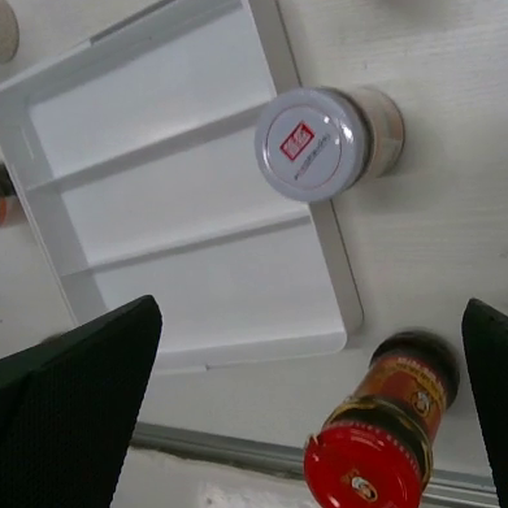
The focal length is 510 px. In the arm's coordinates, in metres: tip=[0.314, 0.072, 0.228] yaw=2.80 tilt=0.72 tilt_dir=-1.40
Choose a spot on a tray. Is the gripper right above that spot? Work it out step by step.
Tray: pixel (176, 216)
Going straight down, the gripper lands at: (451, 193)
Offset right in the image ≈ -0.229 m
Offset up in the image ≈ -0.035 m
Image right, in the arm's axes = (cos(yaw), sin(yaw)) = (cos(2.80), sin(2.80)) = (-0.942, 0.335)
Image up, in the arm's axes = (-sin(yaw), cos(yaw)) = (-0.335, -0.942)
Move = offset right × image right + offset up × image up = -0.229 × (-0.942, 0.335) + (-0.035) × (-0.335, -0.942) = (0.227, -0.044) m
New position = tip + move = (0.314, 0.072) + (0.227, -0.044) = (0.541, 0.028) m
Distance to move = √(0.227² + (-0.044)²) = 0.231 m
Lined up (within 0.02 m)? 0.231 ≥ 0.02, so no
